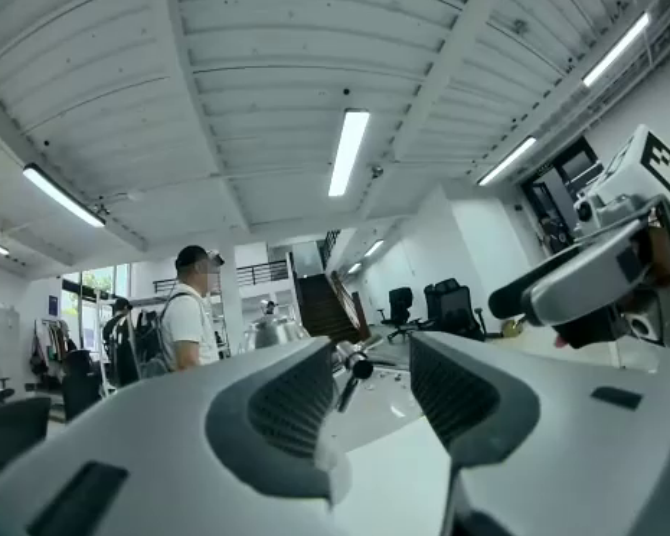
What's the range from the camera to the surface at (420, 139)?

237 centimeters

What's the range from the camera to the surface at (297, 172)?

263 centimeters

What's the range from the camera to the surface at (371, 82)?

154 centimeters

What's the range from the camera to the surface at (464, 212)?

341 centimeters

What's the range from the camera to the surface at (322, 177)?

294 centimeters

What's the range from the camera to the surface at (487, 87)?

156 centimeters

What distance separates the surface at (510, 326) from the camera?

274 centimeters

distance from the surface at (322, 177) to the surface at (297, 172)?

44 centimeters

